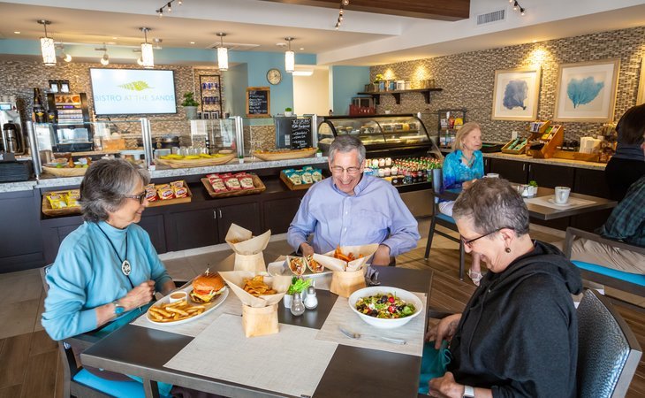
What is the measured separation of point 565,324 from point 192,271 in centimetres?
357

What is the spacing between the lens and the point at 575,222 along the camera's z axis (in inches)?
197

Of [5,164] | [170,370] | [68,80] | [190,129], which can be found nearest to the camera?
[170,370]

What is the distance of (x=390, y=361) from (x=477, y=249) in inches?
18.3

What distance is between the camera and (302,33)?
6.38 meters

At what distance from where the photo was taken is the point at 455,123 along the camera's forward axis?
695 centimetres

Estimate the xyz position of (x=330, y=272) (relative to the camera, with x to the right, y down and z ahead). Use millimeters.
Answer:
(40, 349, 1966)

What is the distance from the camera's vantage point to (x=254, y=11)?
5418mm

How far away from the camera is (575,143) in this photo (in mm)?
5465

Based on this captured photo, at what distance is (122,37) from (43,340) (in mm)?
5373

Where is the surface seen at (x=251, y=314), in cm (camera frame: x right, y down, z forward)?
(-24, 39, 139)

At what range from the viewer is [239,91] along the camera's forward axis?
362 inches

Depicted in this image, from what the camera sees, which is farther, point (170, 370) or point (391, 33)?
point (391, 33)

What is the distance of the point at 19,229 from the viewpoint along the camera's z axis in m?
4.06

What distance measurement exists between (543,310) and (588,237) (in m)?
1.93

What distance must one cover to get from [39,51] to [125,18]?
3024 millimetres

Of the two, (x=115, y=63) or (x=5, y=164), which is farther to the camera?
(x=115, y=63)

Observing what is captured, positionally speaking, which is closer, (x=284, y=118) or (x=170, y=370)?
(x=170, y=370)

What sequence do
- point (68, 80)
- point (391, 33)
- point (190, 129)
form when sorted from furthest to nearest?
point (68, 80)
point (391, 33)
point (190, 129)

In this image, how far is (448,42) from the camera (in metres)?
5.98

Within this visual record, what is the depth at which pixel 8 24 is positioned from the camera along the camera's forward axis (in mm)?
5434

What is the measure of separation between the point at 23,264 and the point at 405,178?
15.0 ft

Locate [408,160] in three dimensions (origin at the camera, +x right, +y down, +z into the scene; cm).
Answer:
(124, -55, 598)
